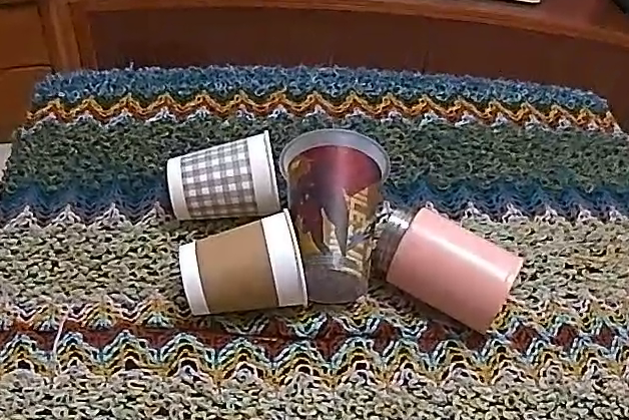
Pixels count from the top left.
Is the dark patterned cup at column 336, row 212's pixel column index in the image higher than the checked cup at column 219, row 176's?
yes
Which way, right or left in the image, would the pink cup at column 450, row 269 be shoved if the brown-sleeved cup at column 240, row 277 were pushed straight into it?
right
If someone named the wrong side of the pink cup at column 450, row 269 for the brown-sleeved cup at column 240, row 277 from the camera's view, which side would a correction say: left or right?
left
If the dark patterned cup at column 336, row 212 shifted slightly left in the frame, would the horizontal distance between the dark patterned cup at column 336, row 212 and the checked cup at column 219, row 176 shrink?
yes
